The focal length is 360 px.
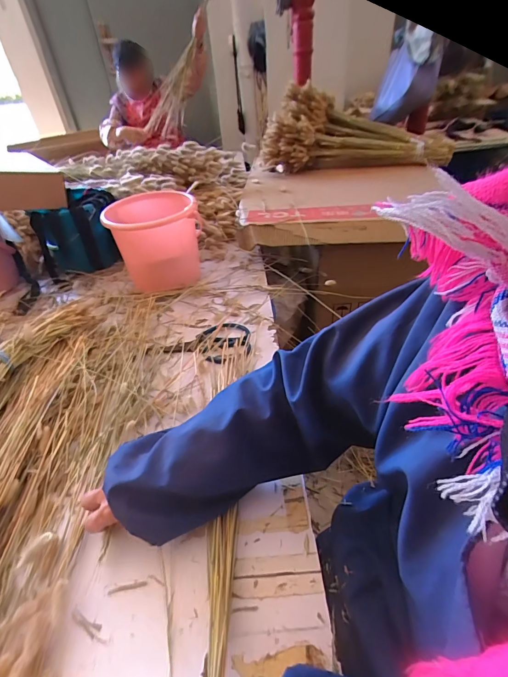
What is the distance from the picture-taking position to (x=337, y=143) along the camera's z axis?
1.143 meters

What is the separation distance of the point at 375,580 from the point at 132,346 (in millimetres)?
548

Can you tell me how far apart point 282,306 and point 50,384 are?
22.71 inches

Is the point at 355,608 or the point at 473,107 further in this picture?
the point at 473,107

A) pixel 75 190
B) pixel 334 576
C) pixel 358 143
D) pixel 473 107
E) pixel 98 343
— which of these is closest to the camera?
pixel 334 576

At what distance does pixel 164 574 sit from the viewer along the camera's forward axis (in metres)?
0.402

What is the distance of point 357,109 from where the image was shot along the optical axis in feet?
5.760

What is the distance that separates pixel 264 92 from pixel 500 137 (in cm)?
105.2

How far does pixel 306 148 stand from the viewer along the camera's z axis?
3.710ft

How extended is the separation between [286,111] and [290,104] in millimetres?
20

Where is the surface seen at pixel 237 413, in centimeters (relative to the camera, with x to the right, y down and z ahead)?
(-1.8, 8.2, 38.9)

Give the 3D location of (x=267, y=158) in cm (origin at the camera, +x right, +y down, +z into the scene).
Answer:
(4.2, -57.7, 113.9)

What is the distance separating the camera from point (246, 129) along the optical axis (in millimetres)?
2065

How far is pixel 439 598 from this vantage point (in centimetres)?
26.8

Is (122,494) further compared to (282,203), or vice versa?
(282,203)

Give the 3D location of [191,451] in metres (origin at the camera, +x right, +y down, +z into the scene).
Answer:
(-0.069, 0.123, 0.390)

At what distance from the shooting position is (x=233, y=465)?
40.0cm

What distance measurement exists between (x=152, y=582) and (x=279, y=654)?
153 millimetres

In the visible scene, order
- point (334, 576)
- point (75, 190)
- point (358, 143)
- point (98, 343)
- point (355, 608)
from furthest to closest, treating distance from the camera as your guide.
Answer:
1. point (358, 143)
2. point (75, 190)
3. point (98, 343)
4. point (334, 576)
5. point (355, 608)

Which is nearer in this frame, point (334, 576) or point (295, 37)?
point (334, 576)

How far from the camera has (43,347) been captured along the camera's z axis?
0.683 m

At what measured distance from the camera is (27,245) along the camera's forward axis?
3.418ft

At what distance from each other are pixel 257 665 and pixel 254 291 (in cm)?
66.4
